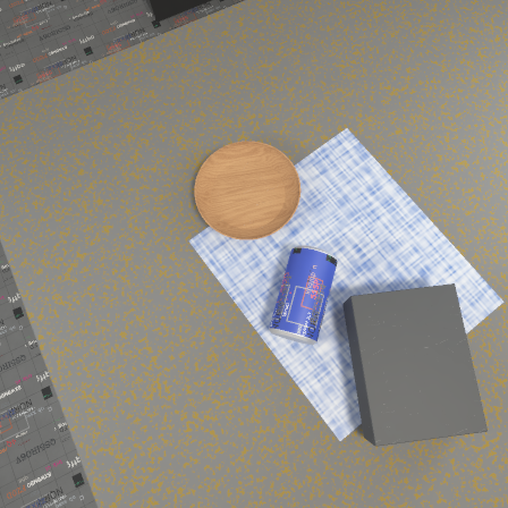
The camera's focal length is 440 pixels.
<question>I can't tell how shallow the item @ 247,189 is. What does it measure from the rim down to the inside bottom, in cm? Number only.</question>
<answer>2</answer>
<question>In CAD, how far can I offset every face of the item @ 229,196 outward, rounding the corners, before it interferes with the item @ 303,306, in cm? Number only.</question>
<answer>4</answer>
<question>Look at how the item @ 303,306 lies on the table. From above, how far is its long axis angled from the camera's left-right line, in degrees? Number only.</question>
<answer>73</answer>
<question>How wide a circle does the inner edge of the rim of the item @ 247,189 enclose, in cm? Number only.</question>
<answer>15</answer>
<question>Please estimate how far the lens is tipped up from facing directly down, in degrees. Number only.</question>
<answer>15</answer>
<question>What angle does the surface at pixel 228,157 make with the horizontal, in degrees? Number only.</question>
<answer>36</answer>
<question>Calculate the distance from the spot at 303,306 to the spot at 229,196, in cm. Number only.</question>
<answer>21</answer>
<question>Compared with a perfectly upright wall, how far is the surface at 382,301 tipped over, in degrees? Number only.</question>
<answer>90</answer>
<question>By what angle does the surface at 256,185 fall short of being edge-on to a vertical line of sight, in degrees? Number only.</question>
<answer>90</answer>
